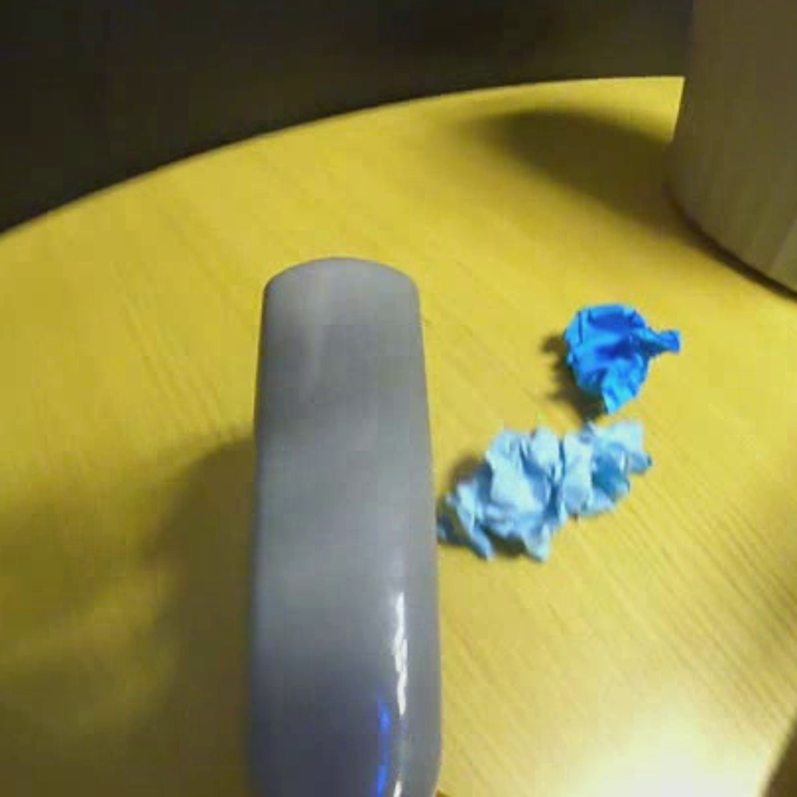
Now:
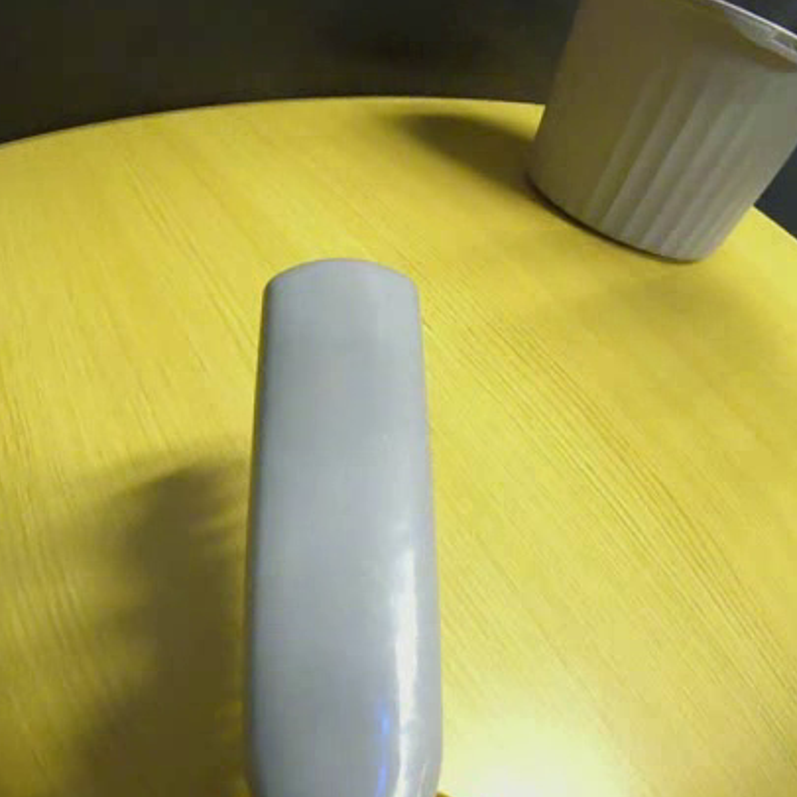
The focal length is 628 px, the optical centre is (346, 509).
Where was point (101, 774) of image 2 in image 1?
out of view
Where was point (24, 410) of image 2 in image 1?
hidden
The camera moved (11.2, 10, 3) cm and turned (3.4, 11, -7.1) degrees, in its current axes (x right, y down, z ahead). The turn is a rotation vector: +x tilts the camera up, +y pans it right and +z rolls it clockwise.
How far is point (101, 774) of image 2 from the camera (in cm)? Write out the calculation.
Same point in image 1: out of view, so can't triangulate
Depth ≈ 17.9 cm
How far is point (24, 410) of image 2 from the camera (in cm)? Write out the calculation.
Same point in image 1: hidden, so can't triangulate
Depth ≈ 24.8 cm
